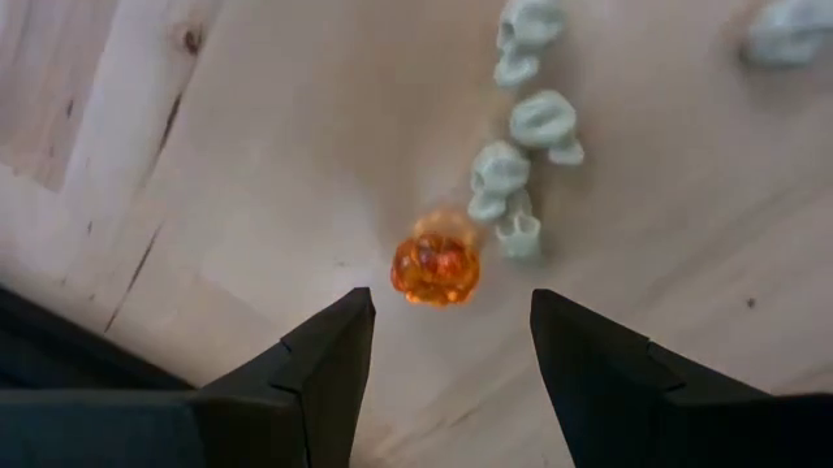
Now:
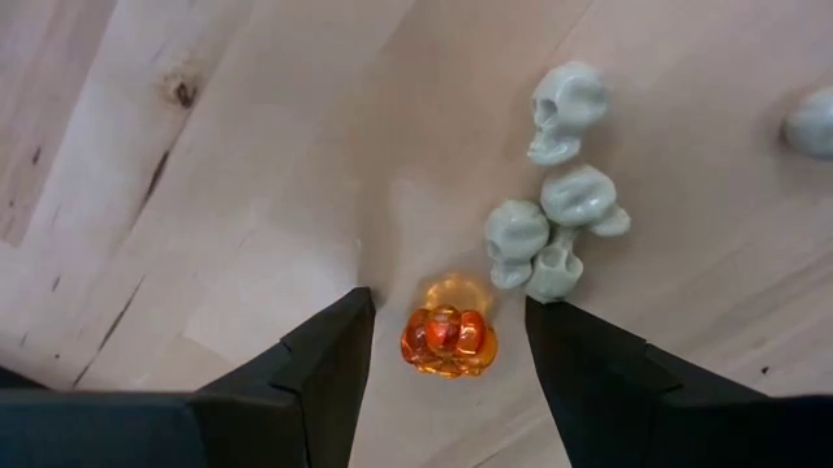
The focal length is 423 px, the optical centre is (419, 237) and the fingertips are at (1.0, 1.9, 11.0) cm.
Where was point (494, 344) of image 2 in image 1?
[476, 270]
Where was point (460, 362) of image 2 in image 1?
[446, 289]
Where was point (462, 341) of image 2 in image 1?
[447, 269]
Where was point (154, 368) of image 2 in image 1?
[176, 310]
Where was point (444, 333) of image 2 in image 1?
[430, 262]
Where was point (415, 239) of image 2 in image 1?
[407, 173]
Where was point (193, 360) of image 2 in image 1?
[210, 300]
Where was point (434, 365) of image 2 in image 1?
[422, 294]
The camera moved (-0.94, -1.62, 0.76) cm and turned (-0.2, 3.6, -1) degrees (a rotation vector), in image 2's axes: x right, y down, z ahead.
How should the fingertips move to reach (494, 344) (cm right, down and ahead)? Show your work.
In image 1: (476, 270)
Lens distortion: small
Corrected for the turn = (476, 270) rotated by (0.2, -3.6, 1) degrees = (449, 269)
Shift in y = 269 - 344 = -75 px
Pixels from centre = 269 - 237 = 32 px
Depth = (focal length × move down - pixels from centre × move ahead) / shift = (423 × (-1.62) - 32 × 0.76) / (-75) = (-685.26 - 24.32) / (-75) = -709.58 / (-75) = 9.5 cm
Right of the camera = (x - centre x) × depth / focal length = (494 - 419) × 9.5 / 423 = 1.7 cm
Down from the camera = (y - centre y) × depth / focal length = (344 - 237) × 9.5 / 423 = 2.4 cm
Offset = (right, down, depth) - fingertips = (1.7, 2.4, 9.5) - (1.0, 1.9, 11.0) = (0.7, 0.5, -1.5) cm
If I closed now, would that point be between the fingertips? yes
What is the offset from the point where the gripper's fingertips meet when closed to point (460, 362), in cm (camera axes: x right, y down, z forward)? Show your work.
In image 1: (446, 289)
Lens distortion: small
Corrected for the turn = (446, 289) rotated by (0.2, -3.6, 1) degrees = (418, 288)
Shift in y = 288 - 362 = -74 px
Pixels from centre = 288 - 237 = 51 px
Depth = (focal length × move down - pixels from centre × move ahead) / shift = (423 × (-1.62) - 51 × 0.76) / (-74) = (-685.26 - 38.76) / (-74) = -724.02 / (-74) = 9.8 cm
Right of the camera = (x - centre x) × depth / focal length = (460 - 419) × 9.8 / 423 = 0.9 cm
Down from the camera = (y - centre y) × depth / focal length = (362 - 237) × 9.8 / 423 = 2.9 cm
Offset = (right, down, depth) - fingertips = (0.9, 2.9, 9.8) - (1.0, 1.9, 11.0) = (-0.1, 1.0, -1.2) cm
If I closed now, would that point be between the fingertips? yes
